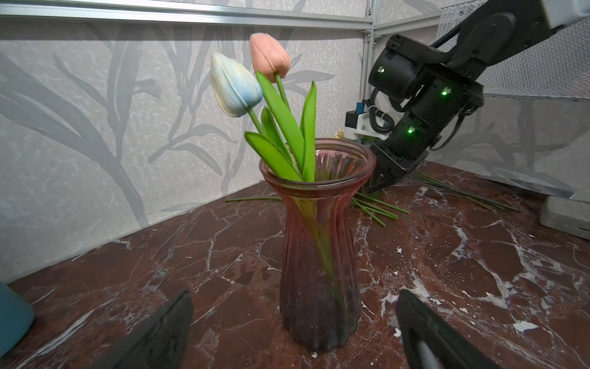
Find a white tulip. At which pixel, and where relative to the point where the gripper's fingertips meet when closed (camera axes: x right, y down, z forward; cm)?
(234,86), offset (-4.3, -11.7, 5.6)

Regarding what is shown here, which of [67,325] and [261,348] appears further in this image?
[67,325]

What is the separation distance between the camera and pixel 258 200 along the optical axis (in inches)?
21.24

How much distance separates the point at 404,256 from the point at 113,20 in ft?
2.13

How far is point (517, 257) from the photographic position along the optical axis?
33.8 cm

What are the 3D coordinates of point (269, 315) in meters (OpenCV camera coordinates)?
(-0.034, 0.172, 0.288)

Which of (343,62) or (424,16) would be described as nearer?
(424,16)

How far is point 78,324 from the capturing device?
29.5 centimetres

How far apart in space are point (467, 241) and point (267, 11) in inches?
24.67

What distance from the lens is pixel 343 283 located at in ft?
0.69

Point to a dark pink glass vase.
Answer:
(319, 255)

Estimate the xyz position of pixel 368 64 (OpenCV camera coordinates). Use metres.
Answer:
(0.281, -0.417, 0.773)

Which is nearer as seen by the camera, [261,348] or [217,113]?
[261,348]

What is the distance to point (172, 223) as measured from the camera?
47.9 centimetres

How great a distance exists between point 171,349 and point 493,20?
1.167 feet

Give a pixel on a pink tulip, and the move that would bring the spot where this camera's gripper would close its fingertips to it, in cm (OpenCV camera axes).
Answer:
[269, 57], offset (-2.1, -15.2, 8.3)

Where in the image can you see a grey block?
(564, 217)

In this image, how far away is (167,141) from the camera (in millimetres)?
487

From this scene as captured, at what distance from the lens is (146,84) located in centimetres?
43.1

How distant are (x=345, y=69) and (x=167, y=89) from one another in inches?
22.94

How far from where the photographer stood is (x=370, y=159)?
16.8 cm
